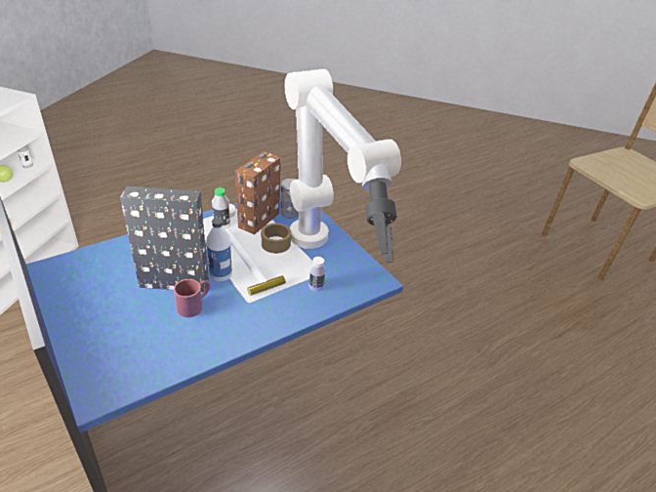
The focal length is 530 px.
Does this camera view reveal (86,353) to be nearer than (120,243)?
Yes

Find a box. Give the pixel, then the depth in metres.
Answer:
(258, 192), 1.605 metres

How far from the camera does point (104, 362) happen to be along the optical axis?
1.255 metres

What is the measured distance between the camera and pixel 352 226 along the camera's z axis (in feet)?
9.403

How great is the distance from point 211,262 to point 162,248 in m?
0.150

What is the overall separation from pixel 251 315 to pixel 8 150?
1.342m

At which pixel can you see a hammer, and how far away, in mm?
(255,269), 1517 mm

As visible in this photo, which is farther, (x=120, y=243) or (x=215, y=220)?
(x=120, y=243)

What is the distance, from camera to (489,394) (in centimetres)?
207.3

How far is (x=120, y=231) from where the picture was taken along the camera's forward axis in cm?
268.7

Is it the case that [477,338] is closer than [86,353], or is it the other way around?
[86,353]

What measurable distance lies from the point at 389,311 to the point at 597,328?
0.928 meters

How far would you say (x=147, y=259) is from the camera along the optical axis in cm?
139.5

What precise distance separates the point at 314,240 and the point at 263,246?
0.529ft

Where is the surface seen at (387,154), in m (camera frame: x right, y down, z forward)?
(0.145, -0.225, 1.307)

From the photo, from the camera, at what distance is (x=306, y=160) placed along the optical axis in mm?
1503

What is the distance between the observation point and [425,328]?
232.1 cm

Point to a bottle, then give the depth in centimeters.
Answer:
[222,207], 163.8 centimeters

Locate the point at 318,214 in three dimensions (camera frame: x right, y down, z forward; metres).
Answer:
(-0.029, -0.097, 1.607)

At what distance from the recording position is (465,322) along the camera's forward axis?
2368mm
